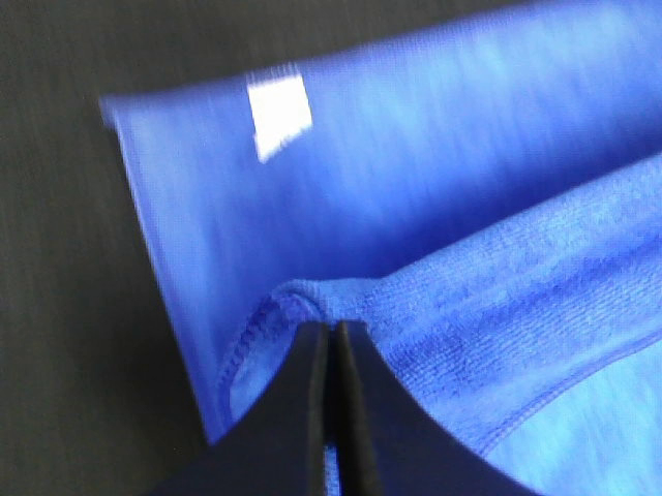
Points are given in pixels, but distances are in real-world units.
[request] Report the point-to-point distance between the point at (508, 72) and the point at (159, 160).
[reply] 17.3 centimetres
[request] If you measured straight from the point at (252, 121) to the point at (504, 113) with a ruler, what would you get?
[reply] 12.3 centimetres
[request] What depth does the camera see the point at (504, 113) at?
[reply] 25.3 centimetres
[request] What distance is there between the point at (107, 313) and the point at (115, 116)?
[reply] 8.2 centimetres
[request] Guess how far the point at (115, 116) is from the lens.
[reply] 21.6 centimetres
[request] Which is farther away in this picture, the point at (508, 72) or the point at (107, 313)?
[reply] the point at (508, 72)
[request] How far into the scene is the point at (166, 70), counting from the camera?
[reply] 22.3 centimetres
